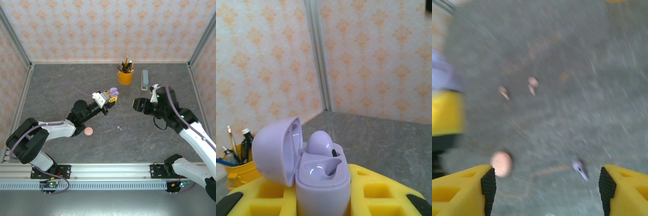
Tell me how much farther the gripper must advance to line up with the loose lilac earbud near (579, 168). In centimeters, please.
~16.6 centimeters
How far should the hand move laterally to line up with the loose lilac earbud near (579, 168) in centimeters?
right: 5.5 centimeters
